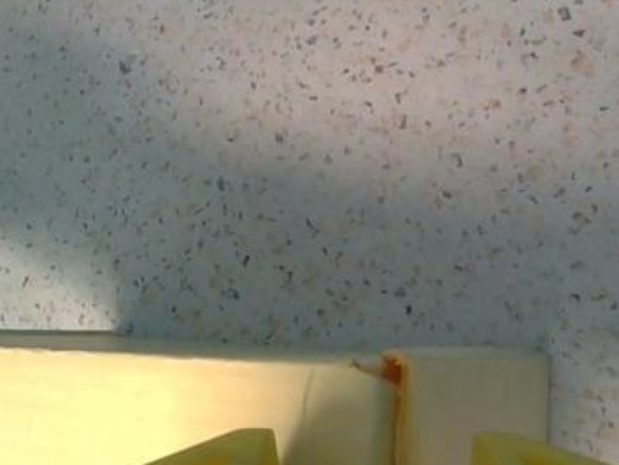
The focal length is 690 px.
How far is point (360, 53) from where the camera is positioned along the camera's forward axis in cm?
22.2

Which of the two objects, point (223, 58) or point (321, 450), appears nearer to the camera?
point (321, 450)

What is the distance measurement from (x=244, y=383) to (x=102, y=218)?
184 mm

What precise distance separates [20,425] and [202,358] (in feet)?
0.125

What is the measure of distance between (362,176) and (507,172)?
4.6cm

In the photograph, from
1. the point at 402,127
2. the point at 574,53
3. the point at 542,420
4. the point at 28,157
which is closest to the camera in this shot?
the point at 542,420

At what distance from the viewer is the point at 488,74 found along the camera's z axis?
19.9cm

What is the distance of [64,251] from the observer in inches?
10.73

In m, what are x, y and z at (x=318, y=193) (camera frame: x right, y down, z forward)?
(0.003, -0.013, 0.221)

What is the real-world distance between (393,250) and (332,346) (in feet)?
0.114

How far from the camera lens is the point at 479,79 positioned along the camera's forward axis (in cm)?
20.0

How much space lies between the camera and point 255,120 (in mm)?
239

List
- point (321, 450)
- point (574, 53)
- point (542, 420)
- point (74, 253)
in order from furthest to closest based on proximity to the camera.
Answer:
1. point (74, 253)
2. point (574, 53)
3. point (542, 420)
4. point (321, 450)

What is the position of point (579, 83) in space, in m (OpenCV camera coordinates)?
(0.076, -0.042, 0.185)

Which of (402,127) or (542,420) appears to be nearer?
(542,420)

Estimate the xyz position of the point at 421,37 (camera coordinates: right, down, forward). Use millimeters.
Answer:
(35, -61, 212)

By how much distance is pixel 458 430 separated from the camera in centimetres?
10.6

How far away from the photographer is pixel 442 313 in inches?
7.64

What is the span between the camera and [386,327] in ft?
0.661

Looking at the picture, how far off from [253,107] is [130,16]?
0.256 ft

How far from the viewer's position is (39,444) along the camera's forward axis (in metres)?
0.115

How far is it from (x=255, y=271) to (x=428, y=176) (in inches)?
2.58

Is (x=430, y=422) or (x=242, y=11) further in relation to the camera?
(x=242, y=11)
